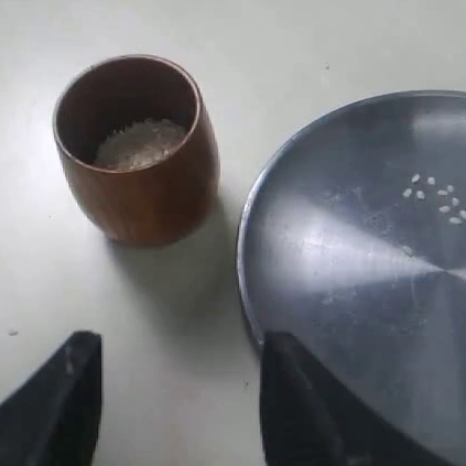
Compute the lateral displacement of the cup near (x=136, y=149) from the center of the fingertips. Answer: Close to 2.3 cm to the left.
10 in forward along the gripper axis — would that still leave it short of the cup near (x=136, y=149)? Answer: No
